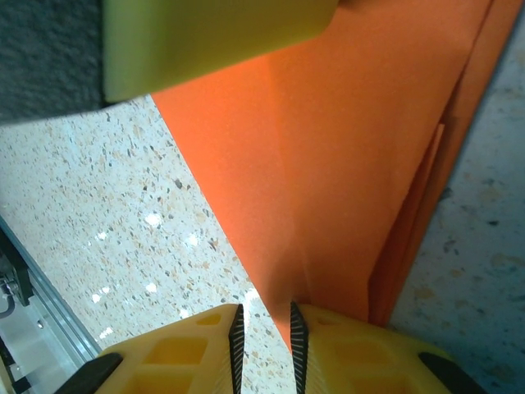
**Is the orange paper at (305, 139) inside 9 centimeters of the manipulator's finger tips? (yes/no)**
yes

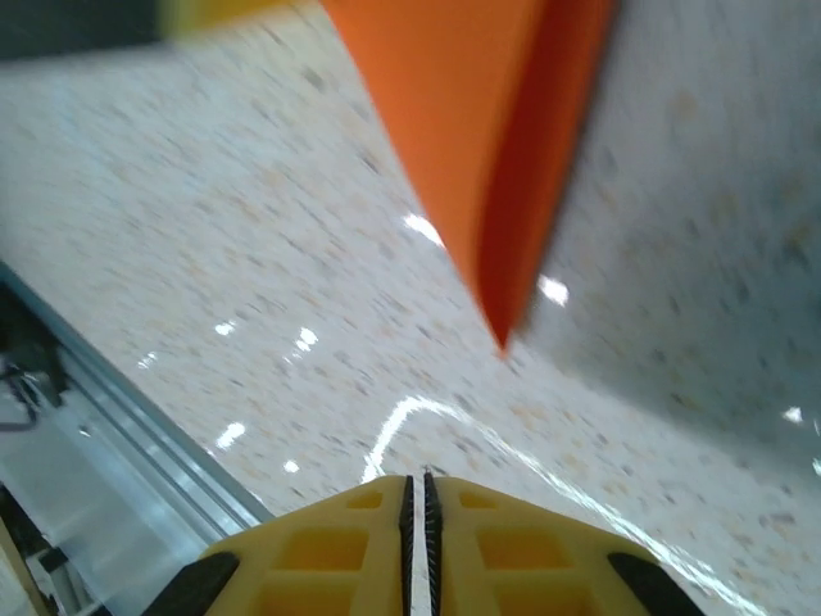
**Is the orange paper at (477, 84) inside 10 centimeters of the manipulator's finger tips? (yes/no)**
yes

